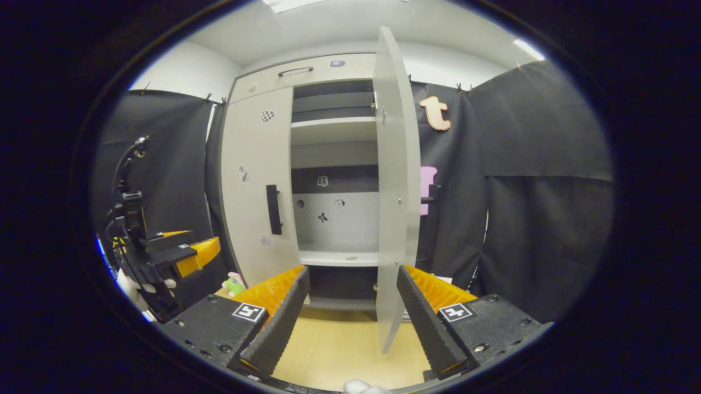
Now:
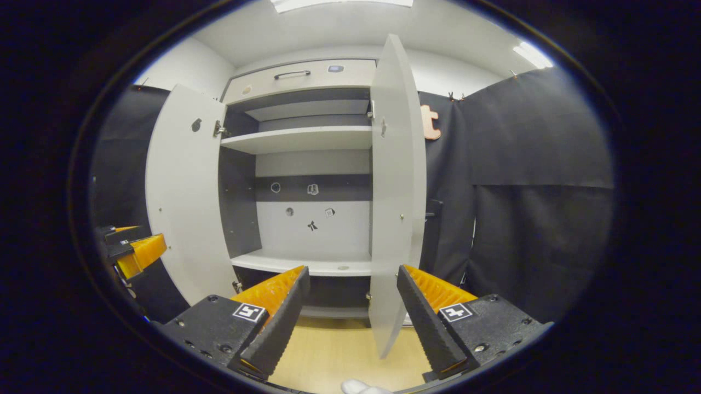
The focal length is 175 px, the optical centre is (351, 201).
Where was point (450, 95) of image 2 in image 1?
[458, 86]
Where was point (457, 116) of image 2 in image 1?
[466, 107]
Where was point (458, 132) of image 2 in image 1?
[468, 123]
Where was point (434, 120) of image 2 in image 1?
[443, 111]
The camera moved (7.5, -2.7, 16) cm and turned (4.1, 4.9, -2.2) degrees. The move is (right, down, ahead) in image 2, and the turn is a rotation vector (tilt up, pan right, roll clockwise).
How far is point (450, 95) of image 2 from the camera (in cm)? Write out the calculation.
In image 1: (458, 86)
Lens distortion: too large to triangulate
Depth ≈ 83.5 cm
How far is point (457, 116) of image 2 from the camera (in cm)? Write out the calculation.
In image 1: (466, 107)
Lens distortion: too large to triangulate
Depth ≈ 82.7 cm
